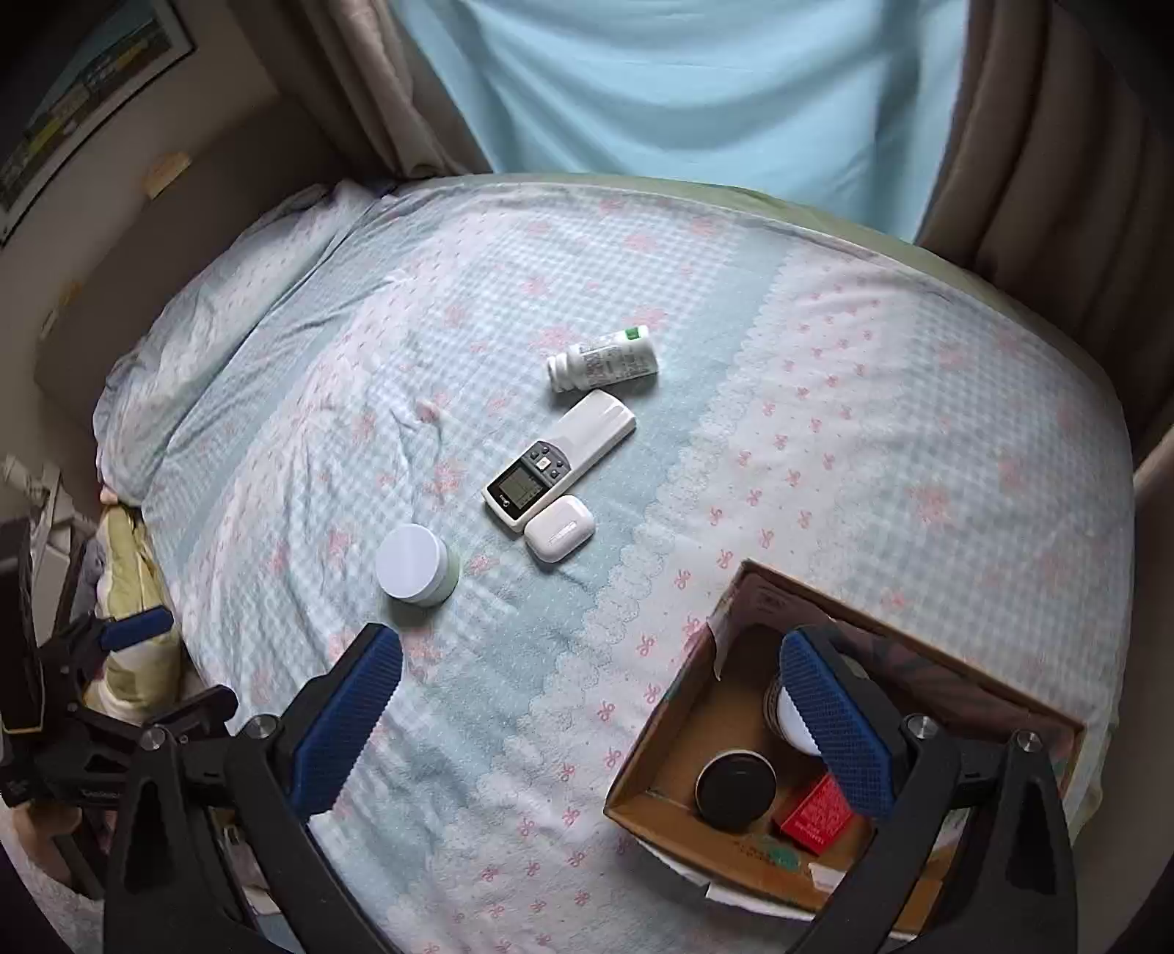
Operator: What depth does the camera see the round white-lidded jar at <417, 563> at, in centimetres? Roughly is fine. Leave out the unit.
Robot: 37
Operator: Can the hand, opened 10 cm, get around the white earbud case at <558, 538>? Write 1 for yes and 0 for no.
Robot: 1
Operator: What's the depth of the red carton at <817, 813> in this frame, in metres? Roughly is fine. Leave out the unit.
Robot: 0.22
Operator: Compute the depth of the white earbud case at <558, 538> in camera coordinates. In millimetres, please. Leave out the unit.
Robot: 380
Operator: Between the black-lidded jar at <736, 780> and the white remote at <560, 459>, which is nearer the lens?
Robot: black-lidded jar
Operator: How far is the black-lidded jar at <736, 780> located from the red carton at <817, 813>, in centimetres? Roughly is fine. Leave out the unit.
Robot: 7
